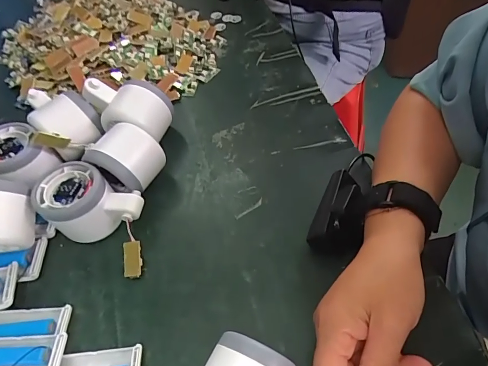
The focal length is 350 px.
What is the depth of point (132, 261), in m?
0.315
